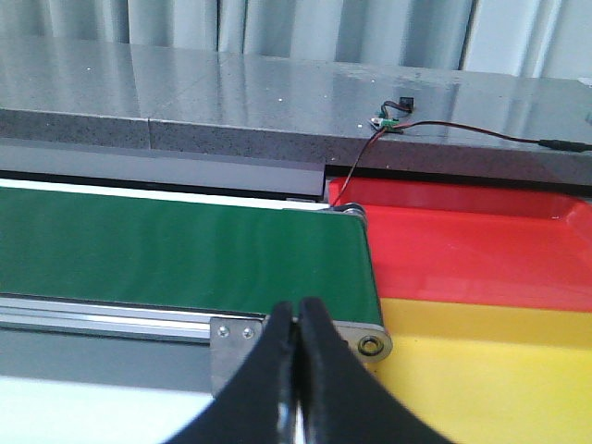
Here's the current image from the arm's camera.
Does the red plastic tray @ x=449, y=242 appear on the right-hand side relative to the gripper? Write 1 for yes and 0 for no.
1
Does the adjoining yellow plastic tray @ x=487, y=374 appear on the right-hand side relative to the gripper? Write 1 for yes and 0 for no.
1
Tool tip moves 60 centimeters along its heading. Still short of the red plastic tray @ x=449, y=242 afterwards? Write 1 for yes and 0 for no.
0
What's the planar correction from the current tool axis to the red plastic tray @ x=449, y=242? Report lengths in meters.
0.174 right, 0.148 down
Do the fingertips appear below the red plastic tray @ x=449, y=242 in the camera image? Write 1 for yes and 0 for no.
1
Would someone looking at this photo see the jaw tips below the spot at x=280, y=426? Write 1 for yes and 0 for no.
0
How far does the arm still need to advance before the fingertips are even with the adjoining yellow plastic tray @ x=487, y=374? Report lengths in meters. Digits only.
0.184
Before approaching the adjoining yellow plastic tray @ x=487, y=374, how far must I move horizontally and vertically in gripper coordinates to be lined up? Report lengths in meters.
0.142 right, 0.165 down
